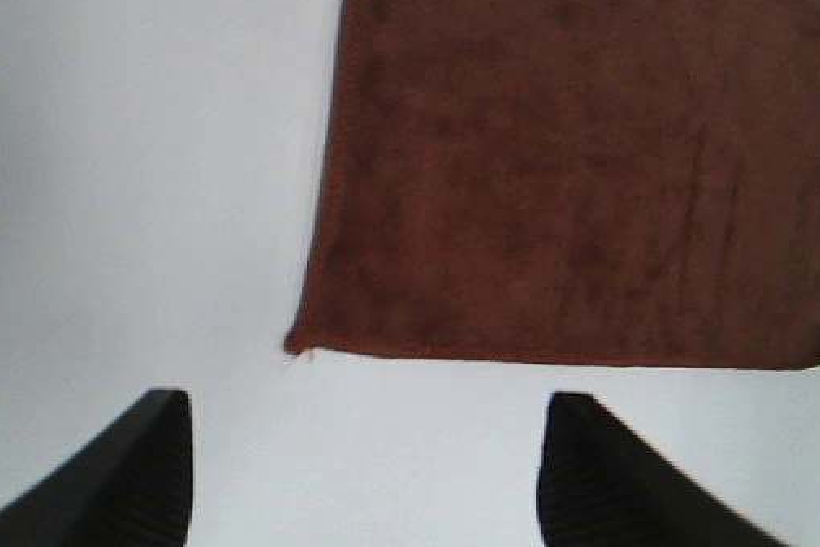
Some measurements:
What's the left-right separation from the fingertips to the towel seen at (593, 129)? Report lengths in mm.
Right 91 mm
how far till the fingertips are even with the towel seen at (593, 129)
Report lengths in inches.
Approximately 8.2 in
